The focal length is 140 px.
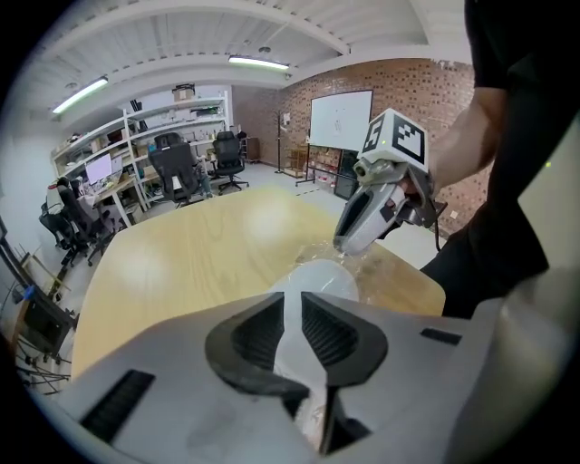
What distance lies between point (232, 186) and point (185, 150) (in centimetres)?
149.3

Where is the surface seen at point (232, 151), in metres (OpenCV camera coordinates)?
(-1.172, -1.507, 2.408)

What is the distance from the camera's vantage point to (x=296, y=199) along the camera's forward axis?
42.2 centimetres

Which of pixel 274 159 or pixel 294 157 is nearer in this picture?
pixel 294 157

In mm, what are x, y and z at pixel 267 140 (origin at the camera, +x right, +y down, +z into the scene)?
(-837, -3073, 4365)

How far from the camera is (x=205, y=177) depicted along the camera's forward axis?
2092mm

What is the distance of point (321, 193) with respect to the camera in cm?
255.2

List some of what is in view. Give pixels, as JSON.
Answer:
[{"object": "white shoe", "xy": [316, 275]}]

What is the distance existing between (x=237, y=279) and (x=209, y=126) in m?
3.710

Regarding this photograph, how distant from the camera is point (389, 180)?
0.463 feet

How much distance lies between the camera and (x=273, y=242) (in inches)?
10.16

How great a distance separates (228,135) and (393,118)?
303.8 cm

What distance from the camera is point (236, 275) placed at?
0.642 ft

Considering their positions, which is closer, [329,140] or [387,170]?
[387,170]

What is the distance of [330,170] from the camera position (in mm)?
2410

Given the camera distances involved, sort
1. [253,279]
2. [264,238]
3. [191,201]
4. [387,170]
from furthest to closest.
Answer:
[191,201], [264,238], [253,279], [387,170]

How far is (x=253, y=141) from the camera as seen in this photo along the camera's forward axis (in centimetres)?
485.9

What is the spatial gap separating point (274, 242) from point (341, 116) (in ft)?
8.036
